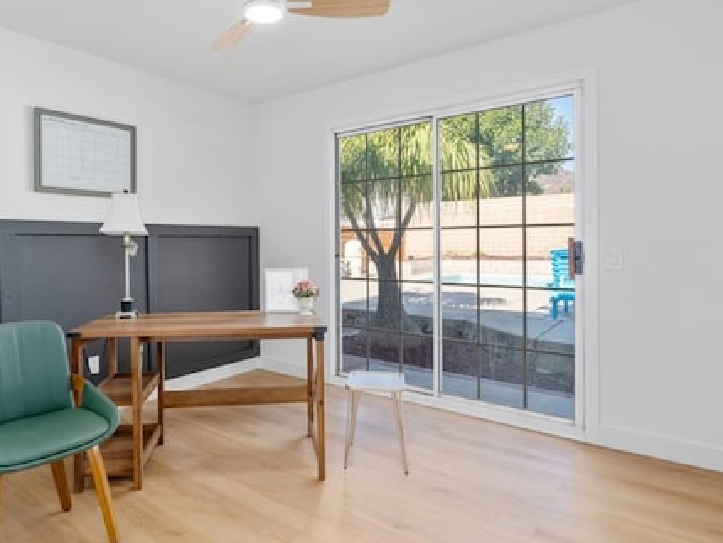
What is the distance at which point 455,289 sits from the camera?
11.9 feet

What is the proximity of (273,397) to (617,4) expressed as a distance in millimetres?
3012

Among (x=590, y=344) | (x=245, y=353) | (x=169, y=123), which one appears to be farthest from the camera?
(x=245, y=353)

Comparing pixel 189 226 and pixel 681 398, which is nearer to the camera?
pixel 681 398

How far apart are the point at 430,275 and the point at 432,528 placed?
1.90 m

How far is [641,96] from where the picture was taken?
2.85m

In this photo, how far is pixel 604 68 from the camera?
2.94 metres

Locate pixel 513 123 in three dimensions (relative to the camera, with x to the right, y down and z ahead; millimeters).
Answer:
(1000, -1000, 3323)

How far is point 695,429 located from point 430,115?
8.12 ft

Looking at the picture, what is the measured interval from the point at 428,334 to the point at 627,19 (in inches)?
92.0

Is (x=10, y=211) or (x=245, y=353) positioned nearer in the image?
(x=10, y=211)

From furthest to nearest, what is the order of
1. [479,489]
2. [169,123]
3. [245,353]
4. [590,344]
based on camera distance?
[245,353], [169,123], [590,344], [479,489]

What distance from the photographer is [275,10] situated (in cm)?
193

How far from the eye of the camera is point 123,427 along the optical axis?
273 cm

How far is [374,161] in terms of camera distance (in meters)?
3.94

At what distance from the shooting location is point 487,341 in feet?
11.6

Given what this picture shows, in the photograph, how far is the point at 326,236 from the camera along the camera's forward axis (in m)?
4.14

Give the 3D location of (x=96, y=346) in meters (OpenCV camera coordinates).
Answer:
(-1.87, 0.53, 3.22)

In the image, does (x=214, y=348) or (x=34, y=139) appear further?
(x=214, y=348)

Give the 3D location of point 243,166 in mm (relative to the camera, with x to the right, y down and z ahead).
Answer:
(-1135, -1006, 4425)

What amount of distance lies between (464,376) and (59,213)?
3.05 meters

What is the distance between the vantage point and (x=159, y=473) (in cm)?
252

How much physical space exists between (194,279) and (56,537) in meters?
2.27
